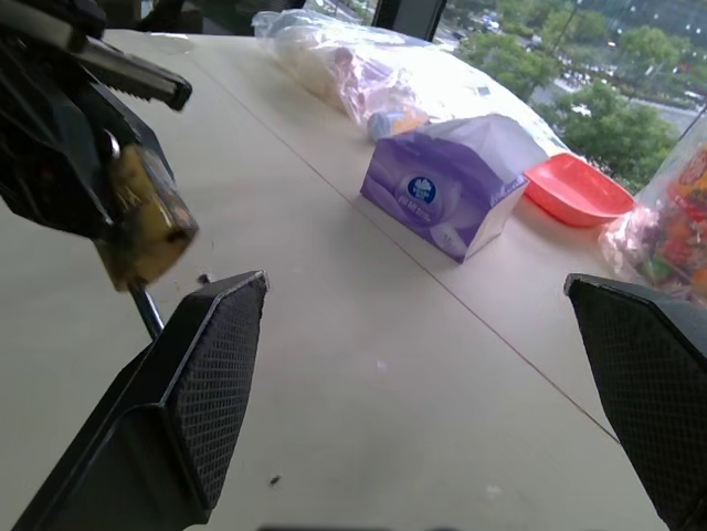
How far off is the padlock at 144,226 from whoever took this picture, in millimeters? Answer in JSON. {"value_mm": 105}
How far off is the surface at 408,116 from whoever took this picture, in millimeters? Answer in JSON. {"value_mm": 451}
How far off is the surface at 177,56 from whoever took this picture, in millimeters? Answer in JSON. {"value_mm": 564}
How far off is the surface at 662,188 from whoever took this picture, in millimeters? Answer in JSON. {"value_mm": 382}
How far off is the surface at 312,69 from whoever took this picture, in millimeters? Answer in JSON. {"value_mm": 538}
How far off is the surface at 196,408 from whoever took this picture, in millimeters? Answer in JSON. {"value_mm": 63}
